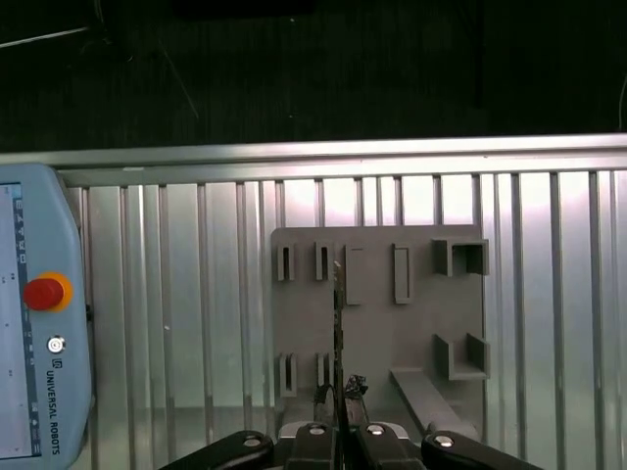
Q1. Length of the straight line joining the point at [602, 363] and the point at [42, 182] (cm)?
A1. 57.4 cm

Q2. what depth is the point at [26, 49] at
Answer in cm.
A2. 117.1 cm

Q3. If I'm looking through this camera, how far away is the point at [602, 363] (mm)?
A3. 389 mm

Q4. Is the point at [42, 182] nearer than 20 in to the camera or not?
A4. yep

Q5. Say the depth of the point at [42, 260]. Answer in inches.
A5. 14.0 in

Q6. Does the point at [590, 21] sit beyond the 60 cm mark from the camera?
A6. yep

